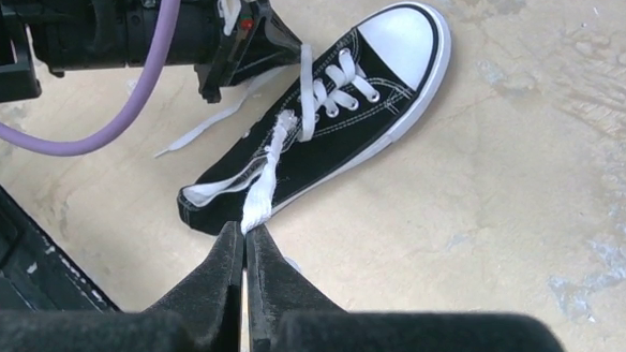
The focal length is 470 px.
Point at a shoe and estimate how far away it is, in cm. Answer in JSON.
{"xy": [356, 105], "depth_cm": 35.8}
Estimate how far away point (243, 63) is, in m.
0.365
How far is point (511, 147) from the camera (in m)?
0.348
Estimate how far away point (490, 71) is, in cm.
36.0
